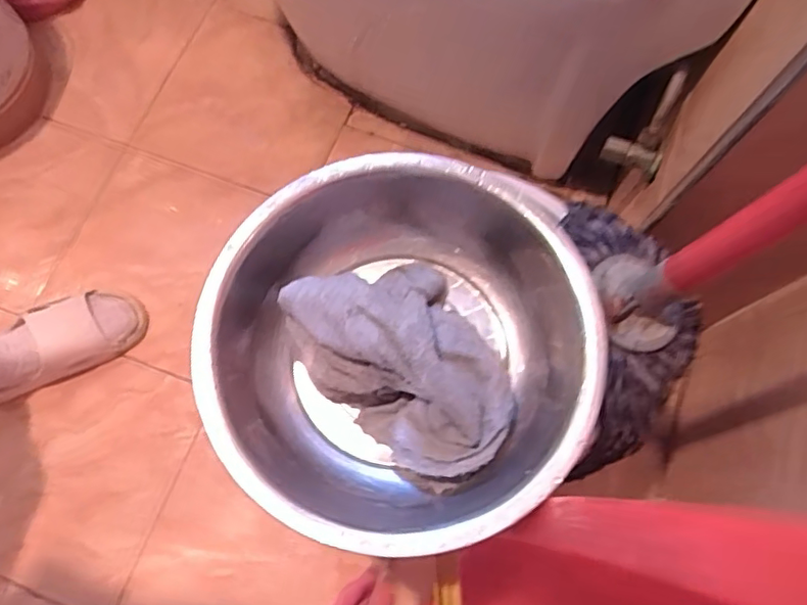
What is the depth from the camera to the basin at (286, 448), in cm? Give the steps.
Edges: (190, 354), (606, 354)
Physical size across the line of sight ≈ 31.5 cm
Apparent size = 606 − 190 = 416 px
Focal length ≈ 590 px
Distance = focal length × physical size / apparent size = 590 × 31.5 / 416 = 44.7 cm
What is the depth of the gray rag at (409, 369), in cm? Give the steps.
Edges: (331, 274), (471, 473)
Physical size across the line of sight ≈ 18.2 cm
Apparent size = √((471 − 331)² + (473 − 274)²) = 243 px
Distance = focal length × physical size / apparent size = 590 × 18.2 / 243 = 44.2 cm
